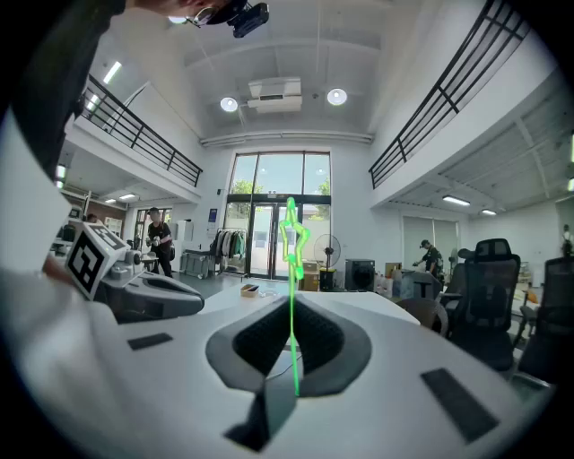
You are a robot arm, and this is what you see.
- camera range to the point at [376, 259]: 3.80 m
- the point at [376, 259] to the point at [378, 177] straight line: 2.60 m
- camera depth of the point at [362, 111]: 3.61 m
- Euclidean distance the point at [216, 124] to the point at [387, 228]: 7.55 m
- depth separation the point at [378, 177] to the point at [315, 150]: 0.84 m
